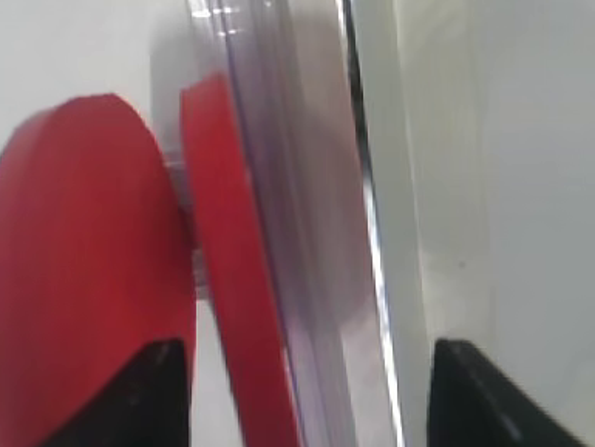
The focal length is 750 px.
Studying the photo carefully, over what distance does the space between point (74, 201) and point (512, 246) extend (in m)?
0.106

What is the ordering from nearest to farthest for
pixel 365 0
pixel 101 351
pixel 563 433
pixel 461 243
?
pixel 563 433, pixel 101 351, pixel 365 0, pixel 461 243

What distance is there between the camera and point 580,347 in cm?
19.3

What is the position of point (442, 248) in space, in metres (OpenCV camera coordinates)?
(0.036, 0.006, 0.186)

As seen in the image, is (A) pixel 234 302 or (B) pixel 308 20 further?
(B) pixel 308 20

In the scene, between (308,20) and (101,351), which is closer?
(101,351)

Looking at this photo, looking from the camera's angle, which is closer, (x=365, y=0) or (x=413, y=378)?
(x=365, y=0)

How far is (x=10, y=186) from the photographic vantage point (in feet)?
0.381

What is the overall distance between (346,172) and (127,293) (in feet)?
0.202

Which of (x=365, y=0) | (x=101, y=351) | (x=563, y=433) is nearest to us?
(x=563, y=433)

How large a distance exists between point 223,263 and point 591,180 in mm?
104

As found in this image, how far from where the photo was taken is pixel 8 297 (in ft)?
0.362

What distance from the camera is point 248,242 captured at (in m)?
0.108

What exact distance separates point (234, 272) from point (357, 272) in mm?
87

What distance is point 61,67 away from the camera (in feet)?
0.578

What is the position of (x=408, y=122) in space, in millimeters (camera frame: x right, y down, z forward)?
(26, -23, 173)

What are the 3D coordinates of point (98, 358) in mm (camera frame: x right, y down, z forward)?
(-33, 23, 129)

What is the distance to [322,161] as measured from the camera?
0.179m

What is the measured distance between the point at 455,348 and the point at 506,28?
0.081 metres

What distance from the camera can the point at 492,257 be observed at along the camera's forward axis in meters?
0.185

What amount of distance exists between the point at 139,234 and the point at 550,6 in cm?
9.8

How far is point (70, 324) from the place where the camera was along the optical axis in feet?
0.396

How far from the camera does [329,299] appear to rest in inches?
7.66
